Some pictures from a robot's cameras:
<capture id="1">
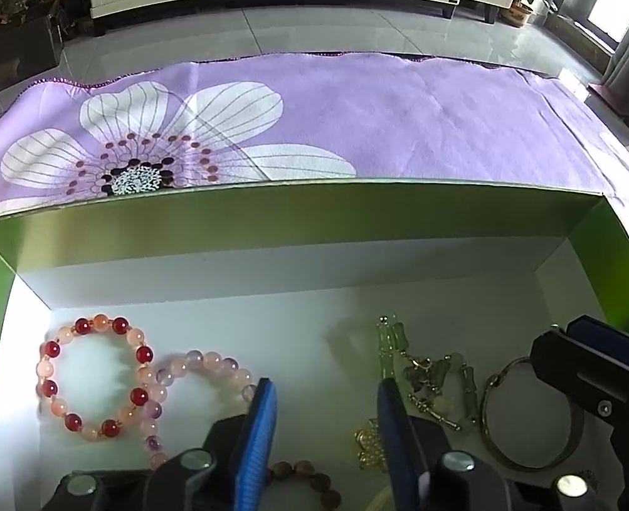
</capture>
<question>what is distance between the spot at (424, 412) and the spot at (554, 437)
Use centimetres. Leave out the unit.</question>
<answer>7.4</answer>
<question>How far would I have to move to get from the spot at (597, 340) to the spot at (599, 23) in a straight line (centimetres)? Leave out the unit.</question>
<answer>308.0</answer>
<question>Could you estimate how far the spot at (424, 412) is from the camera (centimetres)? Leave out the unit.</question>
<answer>15.3</answer>
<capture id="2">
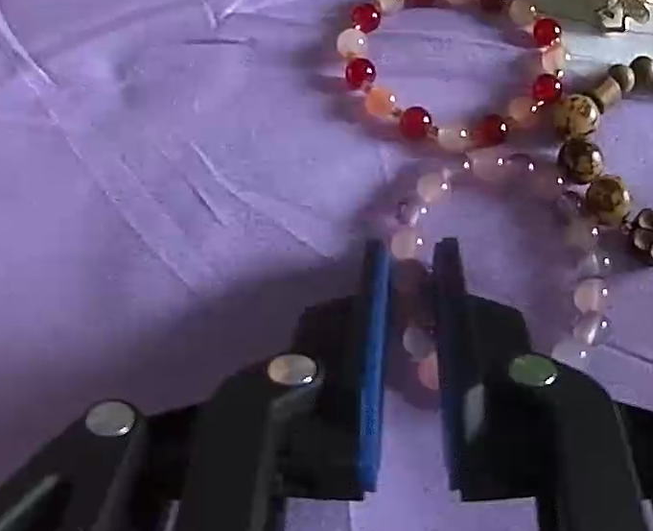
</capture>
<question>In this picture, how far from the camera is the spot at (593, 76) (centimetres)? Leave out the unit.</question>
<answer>14.0</answer>
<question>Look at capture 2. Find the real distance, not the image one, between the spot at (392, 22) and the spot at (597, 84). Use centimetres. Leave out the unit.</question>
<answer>5.9</answer>
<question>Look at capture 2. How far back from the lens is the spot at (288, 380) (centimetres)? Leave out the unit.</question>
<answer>7.8</answer>
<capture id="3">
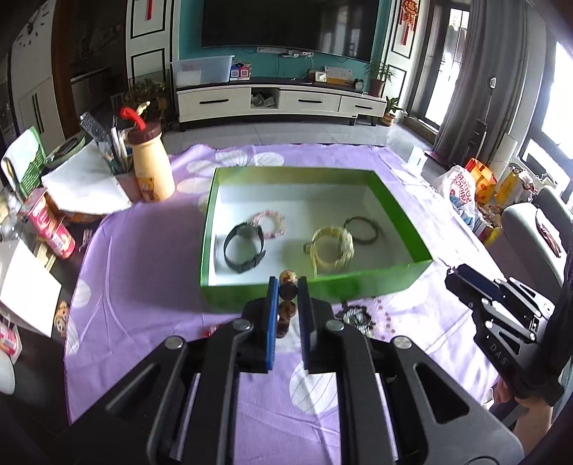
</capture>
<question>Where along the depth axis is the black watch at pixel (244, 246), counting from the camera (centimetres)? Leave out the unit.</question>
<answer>31.2</answer>
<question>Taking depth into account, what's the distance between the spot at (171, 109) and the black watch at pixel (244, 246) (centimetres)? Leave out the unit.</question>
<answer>180.2</answer>
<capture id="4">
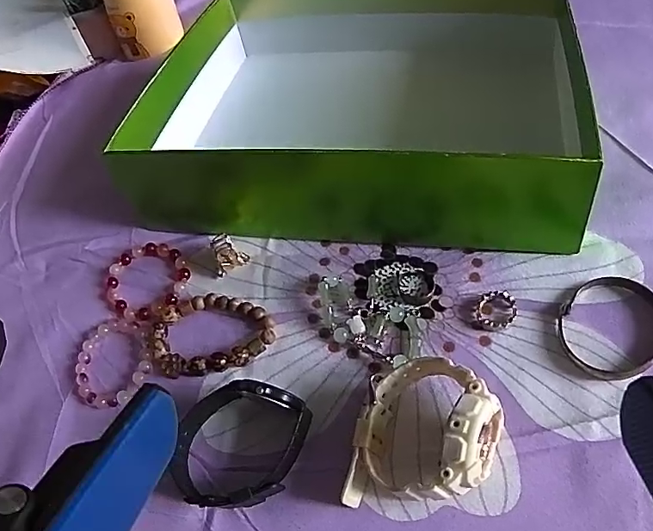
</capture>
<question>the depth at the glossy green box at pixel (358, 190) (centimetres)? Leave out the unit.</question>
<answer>26.8</answer>
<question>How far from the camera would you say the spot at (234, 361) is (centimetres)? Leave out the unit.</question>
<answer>27.4</answer>
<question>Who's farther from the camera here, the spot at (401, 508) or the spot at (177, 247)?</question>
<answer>spot at (177, 247)</answer>
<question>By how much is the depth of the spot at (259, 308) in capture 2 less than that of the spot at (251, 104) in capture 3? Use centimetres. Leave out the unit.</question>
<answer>152.1</answer>
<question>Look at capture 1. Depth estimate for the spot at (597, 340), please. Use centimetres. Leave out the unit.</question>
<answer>11.3</answer>
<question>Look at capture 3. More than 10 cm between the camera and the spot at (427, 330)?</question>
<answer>yes</answer>
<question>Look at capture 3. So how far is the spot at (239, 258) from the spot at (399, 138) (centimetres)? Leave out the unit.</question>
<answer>241.7</answer>
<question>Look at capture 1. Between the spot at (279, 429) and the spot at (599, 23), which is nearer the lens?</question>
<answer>spot at (279, 429)</answer>
